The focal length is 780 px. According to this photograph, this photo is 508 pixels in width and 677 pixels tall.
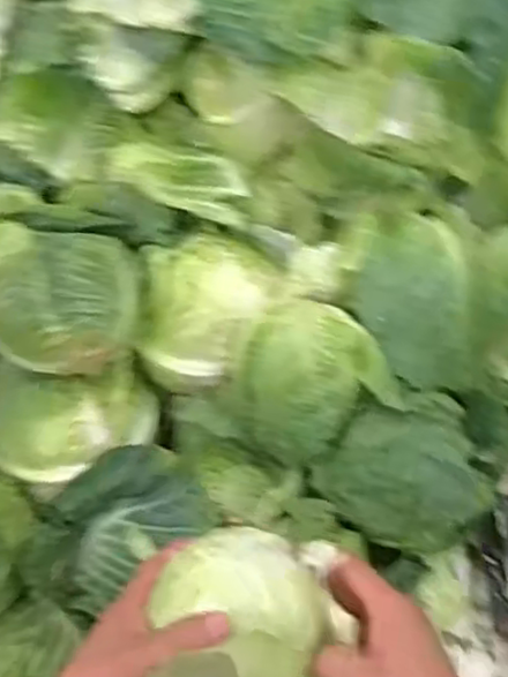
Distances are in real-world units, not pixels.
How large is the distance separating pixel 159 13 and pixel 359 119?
0.214 metres

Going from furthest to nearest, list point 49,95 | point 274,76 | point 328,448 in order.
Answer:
point 49,95
point 274,76
point 328,448

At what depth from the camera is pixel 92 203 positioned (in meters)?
0.798

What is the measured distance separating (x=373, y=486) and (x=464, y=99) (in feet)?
1.199

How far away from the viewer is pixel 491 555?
741 mm

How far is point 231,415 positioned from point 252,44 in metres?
0.329

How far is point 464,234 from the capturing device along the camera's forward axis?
0.767 meters

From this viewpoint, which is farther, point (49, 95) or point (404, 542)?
point (49, 95)

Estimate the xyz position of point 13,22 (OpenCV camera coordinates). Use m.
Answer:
(-0.245, -0.323, 0.845)

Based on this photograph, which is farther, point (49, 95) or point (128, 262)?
point (49, 95)

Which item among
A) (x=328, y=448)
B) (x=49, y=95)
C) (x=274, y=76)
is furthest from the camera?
(x=49, y=95)

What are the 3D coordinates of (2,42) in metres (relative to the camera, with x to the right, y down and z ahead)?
(-0.254, -0.301, 0.841)

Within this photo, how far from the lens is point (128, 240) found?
75.0 centimetres

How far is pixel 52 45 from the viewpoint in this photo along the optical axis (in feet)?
2.710

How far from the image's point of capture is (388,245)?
711mm

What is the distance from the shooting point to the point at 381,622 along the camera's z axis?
481 mm

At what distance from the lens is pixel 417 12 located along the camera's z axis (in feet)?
2.325

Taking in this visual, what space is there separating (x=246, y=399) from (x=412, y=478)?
17.2cm

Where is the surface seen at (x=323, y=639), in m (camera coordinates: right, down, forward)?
(0.044, 0.189, 0.478)

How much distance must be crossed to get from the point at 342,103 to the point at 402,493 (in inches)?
13.94

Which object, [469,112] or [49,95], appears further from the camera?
[49,95]

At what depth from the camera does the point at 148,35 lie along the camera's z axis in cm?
77.4

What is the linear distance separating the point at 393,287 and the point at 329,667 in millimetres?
351
